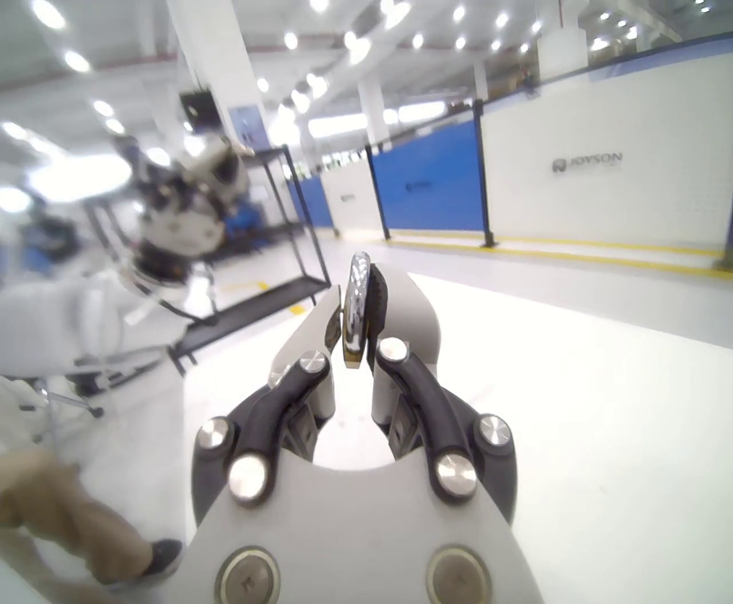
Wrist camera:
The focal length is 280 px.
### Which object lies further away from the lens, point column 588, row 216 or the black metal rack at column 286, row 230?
It would be point column 588, row 216.

